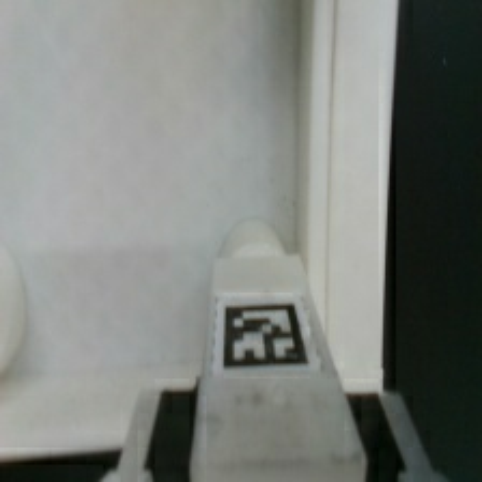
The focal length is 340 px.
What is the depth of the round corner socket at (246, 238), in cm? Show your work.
Actual size: about 2.1 cm
Opposite edges: (227, 238), (276, 238)
Size in the image = 276 - 227 = 49 px
Distance = focal length * actual size / size in the image = 340 * 2.1 / 49 = 14.6 cm
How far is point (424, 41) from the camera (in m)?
0.142
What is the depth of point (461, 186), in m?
0.150
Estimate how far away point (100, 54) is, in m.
0.135
